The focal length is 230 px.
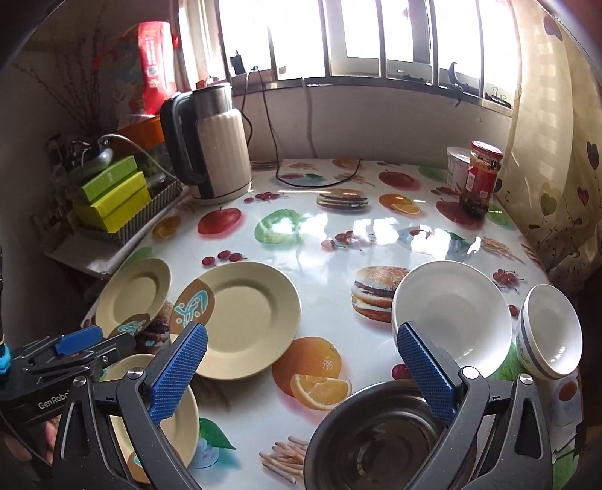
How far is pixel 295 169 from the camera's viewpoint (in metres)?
0.539

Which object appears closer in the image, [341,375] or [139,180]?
[341,375]

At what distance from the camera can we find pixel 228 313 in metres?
0.246

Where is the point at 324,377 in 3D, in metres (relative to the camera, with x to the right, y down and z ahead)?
(0.022, 0.112, 0.193)

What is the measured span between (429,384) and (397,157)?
61.0cm

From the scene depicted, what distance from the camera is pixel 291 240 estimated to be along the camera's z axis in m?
0.339

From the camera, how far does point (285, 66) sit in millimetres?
466

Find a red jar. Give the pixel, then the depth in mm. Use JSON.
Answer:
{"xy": [480, 177], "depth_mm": 299}

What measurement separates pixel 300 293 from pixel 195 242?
211 mm

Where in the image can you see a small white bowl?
[551, 332]

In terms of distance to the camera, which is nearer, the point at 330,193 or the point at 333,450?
the point at 333,450

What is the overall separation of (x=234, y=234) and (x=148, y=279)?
0.518 ft

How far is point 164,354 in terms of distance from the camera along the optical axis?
0.254ft

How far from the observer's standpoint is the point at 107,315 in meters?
0.244

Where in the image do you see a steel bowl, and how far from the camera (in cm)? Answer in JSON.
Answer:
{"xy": [380, 441], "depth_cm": 13.7}

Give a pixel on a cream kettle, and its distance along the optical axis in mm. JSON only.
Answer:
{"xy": [215, 147], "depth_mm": 376}

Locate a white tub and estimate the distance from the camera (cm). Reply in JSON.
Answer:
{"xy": [457, 166], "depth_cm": 37.1}

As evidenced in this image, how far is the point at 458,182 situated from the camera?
38.8 centimetres

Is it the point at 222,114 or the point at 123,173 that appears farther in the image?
the point at 123,173

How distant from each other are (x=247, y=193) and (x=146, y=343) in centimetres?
35.1

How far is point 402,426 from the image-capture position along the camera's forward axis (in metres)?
0.140

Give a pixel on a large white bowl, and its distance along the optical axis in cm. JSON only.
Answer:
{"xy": [452, 313], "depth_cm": 17.7}

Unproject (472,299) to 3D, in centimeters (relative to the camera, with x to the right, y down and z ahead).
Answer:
(15.8, 4.0, 16.8)
